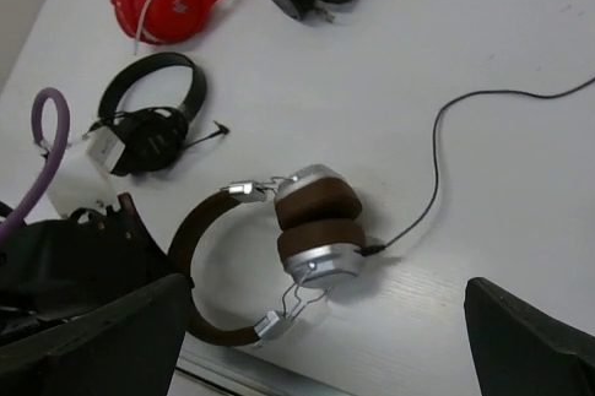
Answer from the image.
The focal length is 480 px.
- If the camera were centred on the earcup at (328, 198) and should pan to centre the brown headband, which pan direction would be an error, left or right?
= right
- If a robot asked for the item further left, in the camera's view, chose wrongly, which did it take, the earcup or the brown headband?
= the earcup
